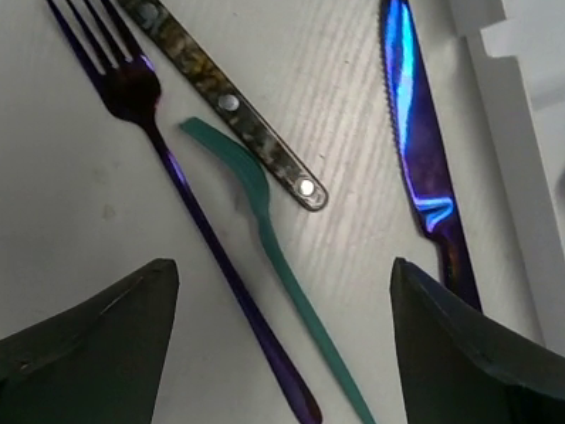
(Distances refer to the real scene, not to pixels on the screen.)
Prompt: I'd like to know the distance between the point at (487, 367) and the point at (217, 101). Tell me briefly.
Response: Approximately 6.8 inches.

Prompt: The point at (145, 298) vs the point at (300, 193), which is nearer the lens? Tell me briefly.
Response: The point at (145, 298), I think.

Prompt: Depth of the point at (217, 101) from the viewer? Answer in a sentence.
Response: I'd estimate 8.9 inches.

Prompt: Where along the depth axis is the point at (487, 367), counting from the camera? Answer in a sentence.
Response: I'd say 3.0 inches.

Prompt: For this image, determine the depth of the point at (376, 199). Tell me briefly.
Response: Close to 9.6 inches.

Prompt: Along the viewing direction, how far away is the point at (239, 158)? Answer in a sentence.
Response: It's 9.1 inches away.

